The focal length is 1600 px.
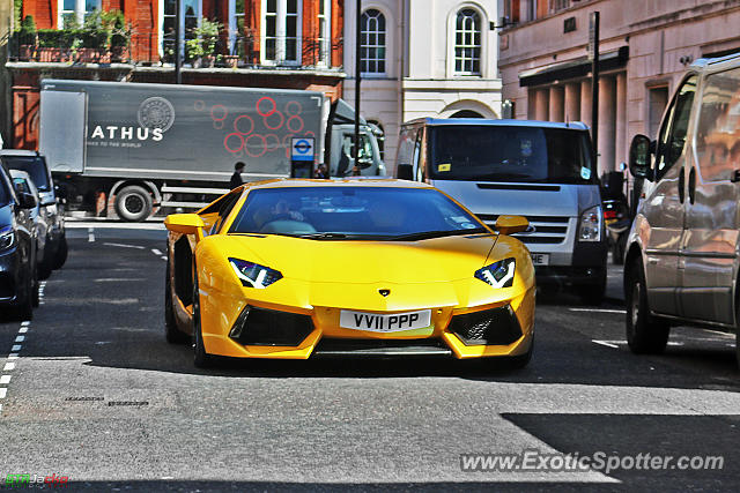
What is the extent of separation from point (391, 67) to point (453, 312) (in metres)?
55.1

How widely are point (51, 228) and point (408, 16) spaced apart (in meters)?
42.9

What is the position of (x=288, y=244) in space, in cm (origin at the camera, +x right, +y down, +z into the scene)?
(-52, -1, 1024)

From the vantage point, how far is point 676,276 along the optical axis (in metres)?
11.4

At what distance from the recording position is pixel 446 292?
969cm

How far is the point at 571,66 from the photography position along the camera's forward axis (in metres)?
36.4

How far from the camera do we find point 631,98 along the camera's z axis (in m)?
33.1

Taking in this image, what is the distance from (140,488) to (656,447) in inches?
97.7

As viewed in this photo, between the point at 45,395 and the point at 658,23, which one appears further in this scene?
the point at 658,23

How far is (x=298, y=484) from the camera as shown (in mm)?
6367

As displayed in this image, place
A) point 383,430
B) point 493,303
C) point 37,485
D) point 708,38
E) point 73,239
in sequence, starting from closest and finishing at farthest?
point 37,485 → point 383,430 → point 493,303 → point 708,38 → point 73,239

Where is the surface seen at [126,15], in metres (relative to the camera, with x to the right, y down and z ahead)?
(-8.64, -8.21, 56.62)

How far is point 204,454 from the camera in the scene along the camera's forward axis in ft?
23.2

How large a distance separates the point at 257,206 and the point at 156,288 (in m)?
8.45

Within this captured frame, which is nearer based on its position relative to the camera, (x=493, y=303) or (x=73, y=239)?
(x=493, y=303)

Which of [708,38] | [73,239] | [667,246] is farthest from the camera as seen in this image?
[73,239]

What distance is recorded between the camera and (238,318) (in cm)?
968

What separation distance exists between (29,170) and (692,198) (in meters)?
15.0

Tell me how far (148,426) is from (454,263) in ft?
9.15

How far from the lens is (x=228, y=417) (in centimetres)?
816

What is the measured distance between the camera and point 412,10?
63.3 metres

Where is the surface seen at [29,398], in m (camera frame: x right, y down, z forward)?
(-1.90, 0.85, 8.89)

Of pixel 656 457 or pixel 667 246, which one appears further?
pixel 667 246
